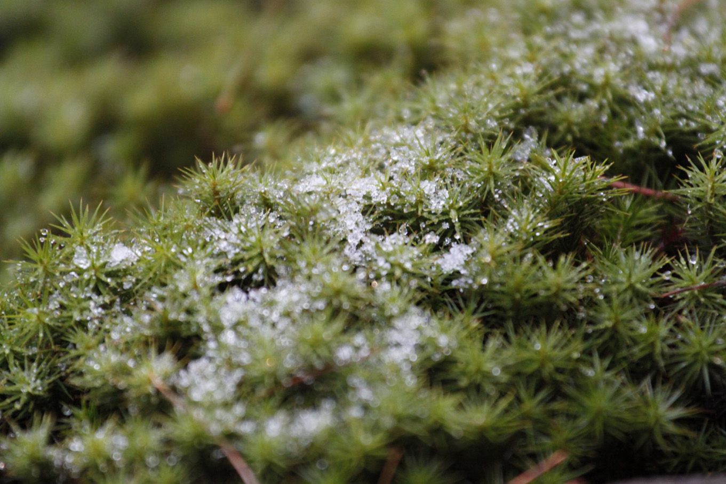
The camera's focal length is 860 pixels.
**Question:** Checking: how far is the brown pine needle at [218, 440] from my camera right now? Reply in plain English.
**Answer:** 8.3 inches, roughly.

